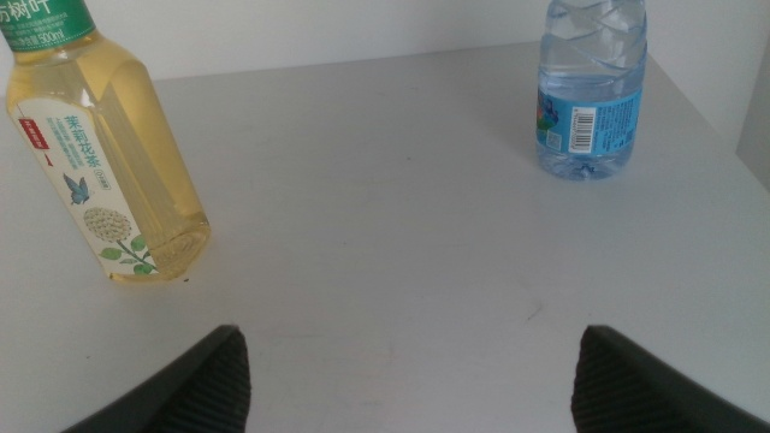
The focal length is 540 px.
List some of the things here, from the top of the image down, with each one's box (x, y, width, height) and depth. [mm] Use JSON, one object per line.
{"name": "clear plastic water bottle", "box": [537, 0, 110, 180], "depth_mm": 326}
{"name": "yellow tea bottle", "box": [0, 0, 209, 281], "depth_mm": 273}

